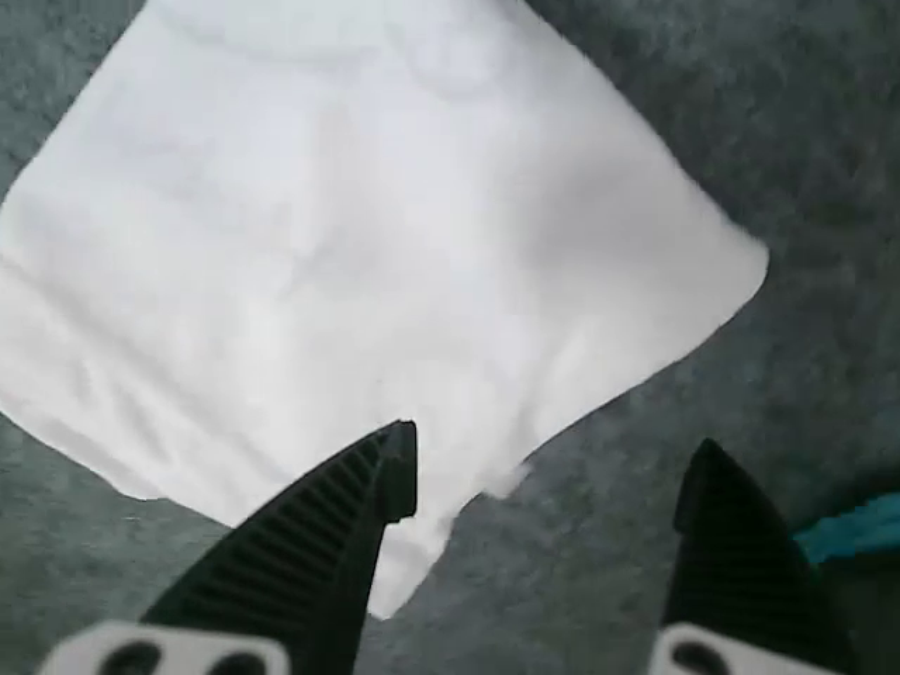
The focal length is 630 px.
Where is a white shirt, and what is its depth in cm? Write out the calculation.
Pixel: (353, 253)
Edges: (104, 477), (565, 39)
Span in the image = sqrt((565 - 104)^2 + (477 - 39)^2) = 636 px
True span ≈ 19.6 cm
Depth = focal length * true span / span in the image = 630 * 19.6 / 636 = 19.4 cm
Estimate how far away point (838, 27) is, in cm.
16.2
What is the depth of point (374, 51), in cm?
16.5
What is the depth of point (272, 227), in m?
0.181
